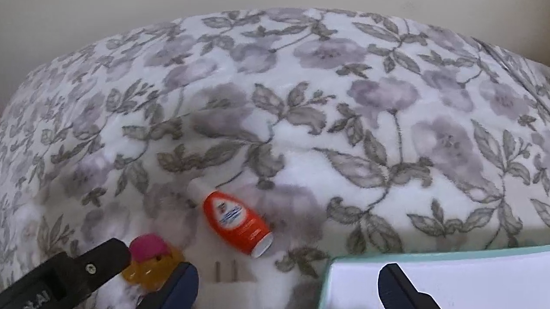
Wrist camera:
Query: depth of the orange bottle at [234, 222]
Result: 17.5 cm
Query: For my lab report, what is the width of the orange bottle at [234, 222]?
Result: 2.7 cm
